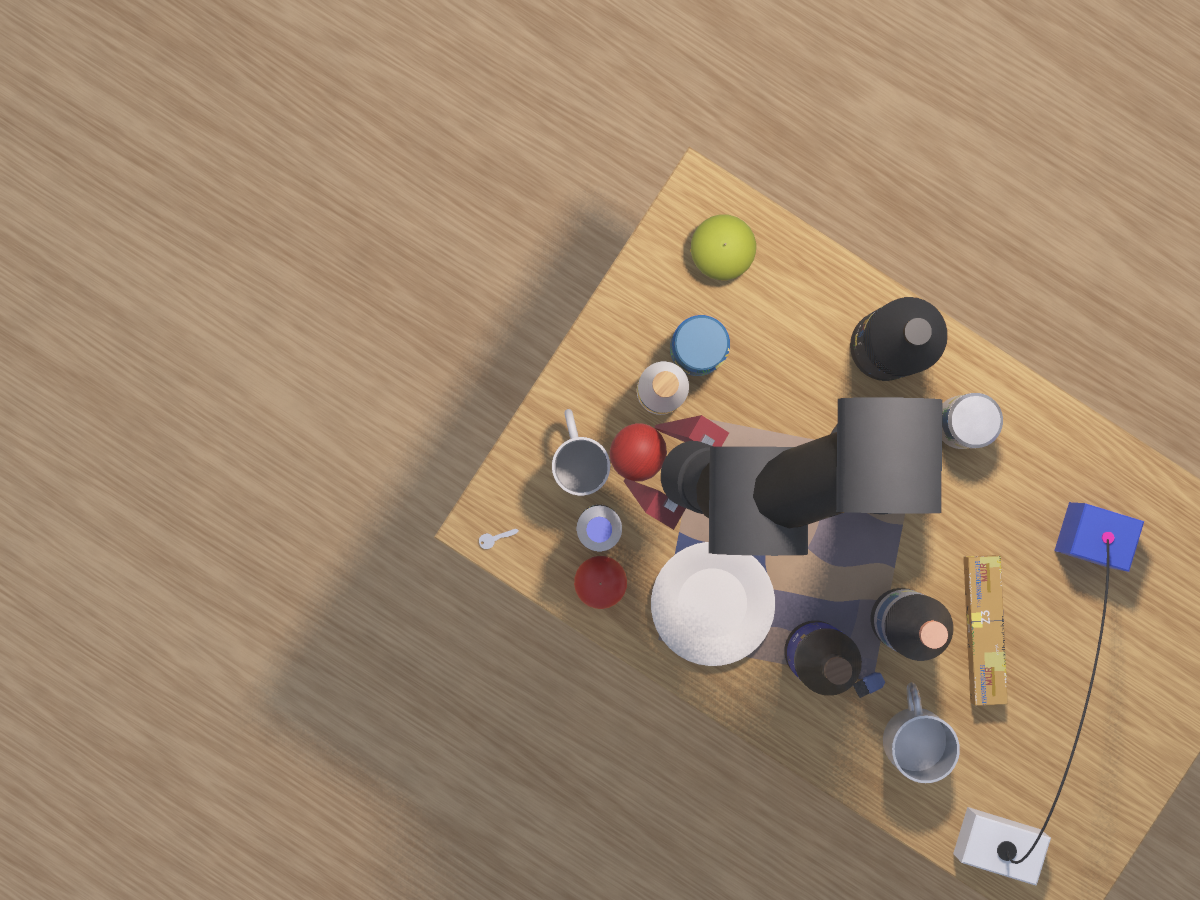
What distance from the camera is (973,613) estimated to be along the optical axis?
298.2 cm

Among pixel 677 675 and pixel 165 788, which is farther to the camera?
pixel 165 788

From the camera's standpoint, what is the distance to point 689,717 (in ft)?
11.987

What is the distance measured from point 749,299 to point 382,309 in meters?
0.814

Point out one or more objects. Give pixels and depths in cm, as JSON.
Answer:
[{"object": "plate", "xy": [712, 605], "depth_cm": 301.9}]

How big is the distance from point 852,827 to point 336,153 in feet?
4.173

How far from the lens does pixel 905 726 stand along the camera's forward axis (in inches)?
118.83

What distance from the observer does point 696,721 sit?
365.4cm

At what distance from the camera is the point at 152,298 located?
3.659 meters

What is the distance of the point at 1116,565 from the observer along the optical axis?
291.8 cm

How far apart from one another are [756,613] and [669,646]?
11.5cm

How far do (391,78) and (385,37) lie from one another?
0.062 m

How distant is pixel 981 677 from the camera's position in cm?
298.1

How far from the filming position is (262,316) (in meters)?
3.658

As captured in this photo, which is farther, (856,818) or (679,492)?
(856,818)

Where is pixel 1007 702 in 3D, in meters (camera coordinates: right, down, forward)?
(0.498, 0.309, 2.981)

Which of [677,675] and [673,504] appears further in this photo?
[677,675]

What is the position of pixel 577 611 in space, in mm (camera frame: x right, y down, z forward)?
(-28, 200, 3023)
